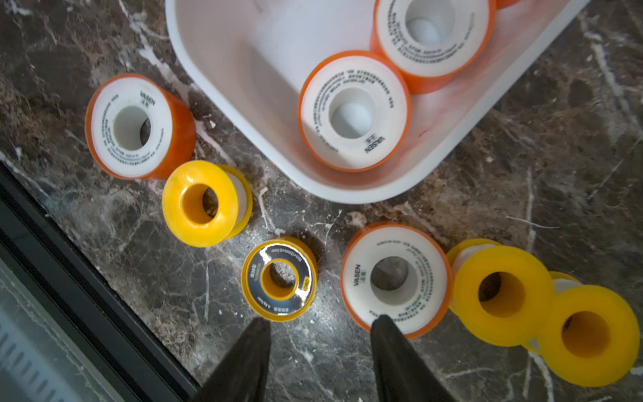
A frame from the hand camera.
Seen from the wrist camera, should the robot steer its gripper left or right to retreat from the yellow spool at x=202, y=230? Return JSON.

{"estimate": "right"}

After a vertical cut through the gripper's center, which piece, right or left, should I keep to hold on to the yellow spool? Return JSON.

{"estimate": "left"}

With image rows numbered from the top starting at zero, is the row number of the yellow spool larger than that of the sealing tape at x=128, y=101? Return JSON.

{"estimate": "yes"}

